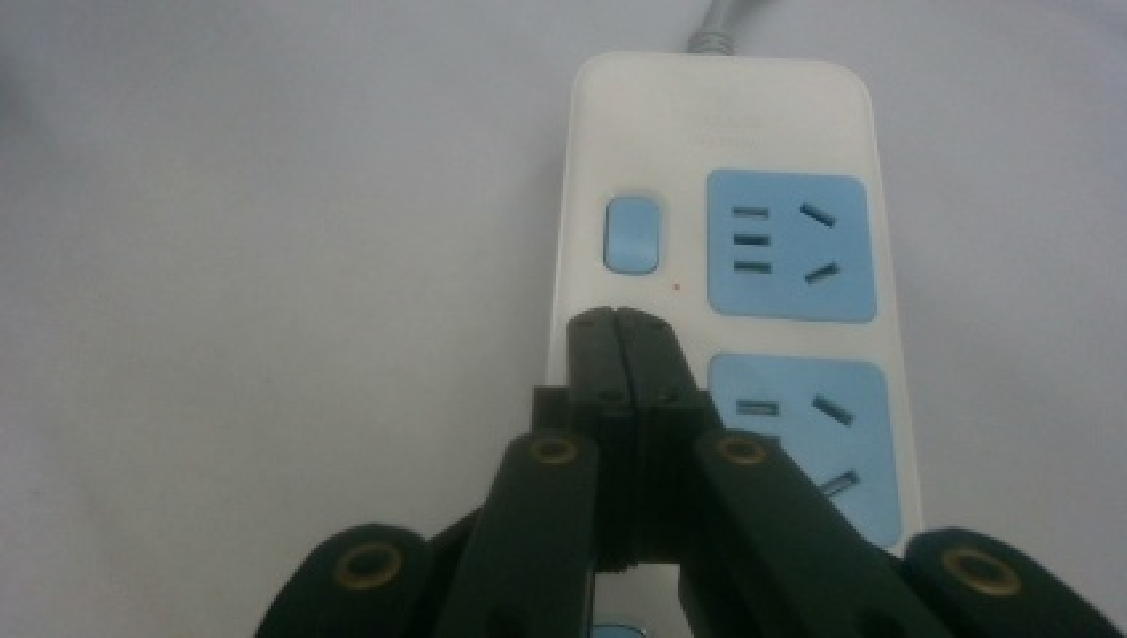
breadth of the blue switch at (x=633, y=235) (centimeters)	1.1
camera depth of the white power strip at (x=724, y=120) (centimeters)	13.3
